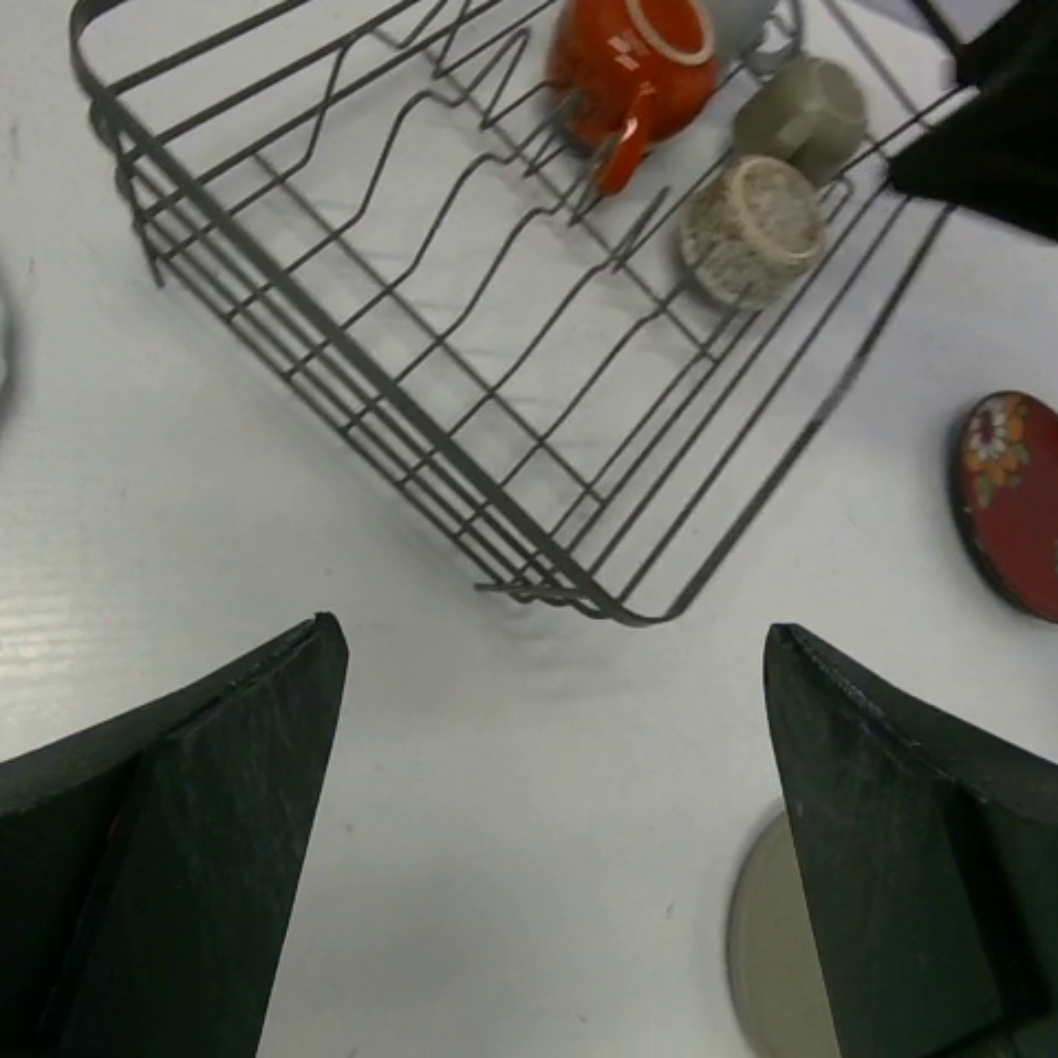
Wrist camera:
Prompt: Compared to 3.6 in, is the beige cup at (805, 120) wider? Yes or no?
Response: No.

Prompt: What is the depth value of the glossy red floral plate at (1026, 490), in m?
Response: The glossy red floral plate at (1026, 490) sits about 0.582 m away.

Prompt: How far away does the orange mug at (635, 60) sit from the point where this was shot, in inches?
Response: Depth: 15.5 in.

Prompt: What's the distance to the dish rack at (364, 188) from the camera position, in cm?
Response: The dish rack at (364, 188) sits about 39.1 cm away.

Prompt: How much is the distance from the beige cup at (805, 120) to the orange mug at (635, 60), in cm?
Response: That's roughly 11.1 cm.

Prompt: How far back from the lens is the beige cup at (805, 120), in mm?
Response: That's 454 mm.

